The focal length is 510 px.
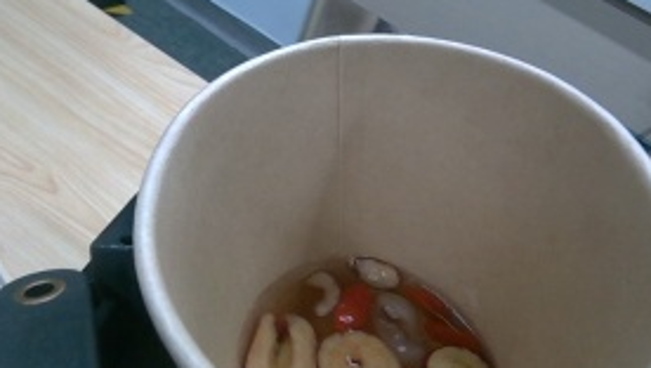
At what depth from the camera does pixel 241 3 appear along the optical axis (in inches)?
63.41

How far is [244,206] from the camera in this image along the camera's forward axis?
9.9cm

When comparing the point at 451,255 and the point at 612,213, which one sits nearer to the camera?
the point at 612,213

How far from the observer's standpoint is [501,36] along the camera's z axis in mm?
1301

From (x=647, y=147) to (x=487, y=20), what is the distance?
1.670 ft

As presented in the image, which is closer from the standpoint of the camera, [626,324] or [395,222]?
[626,324]

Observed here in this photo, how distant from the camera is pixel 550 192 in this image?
9.3 centimetres

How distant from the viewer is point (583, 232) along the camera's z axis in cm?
8.7

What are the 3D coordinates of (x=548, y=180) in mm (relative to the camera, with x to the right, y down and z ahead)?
(41, -1, 93)

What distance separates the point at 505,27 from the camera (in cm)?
128.0

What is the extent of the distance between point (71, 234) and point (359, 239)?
0.251m

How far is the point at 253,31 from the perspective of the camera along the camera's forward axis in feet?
5.326

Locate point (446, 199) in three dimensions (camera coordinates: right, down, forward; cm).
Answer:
(2.9, 0.4, 12.1)

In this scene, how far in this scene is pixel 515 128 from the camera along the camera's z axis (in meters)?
0.096

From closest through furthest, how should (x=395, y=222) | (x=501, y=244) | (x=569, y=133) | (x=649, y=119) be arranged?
(x=569, y=133), (x=501, y=244), (x=395, y=222), (x=649, y=119)

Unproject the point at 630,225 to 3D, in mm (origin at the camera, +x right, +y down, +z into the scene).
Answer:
(46, 6, 76)

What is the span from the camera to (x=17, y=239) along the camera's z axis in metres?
0.313

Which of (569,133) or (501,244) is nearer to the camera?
(569,133)

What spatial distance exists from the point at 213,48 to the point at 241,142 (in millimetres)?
1619

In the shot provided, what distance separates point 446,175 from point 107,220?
0.927 feet

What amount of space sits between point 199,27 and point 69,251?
1485 mm

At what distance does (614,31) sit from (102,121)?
117.5 cm

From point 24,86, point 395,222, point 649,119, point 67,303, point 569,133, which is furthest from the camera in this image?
point 649,119
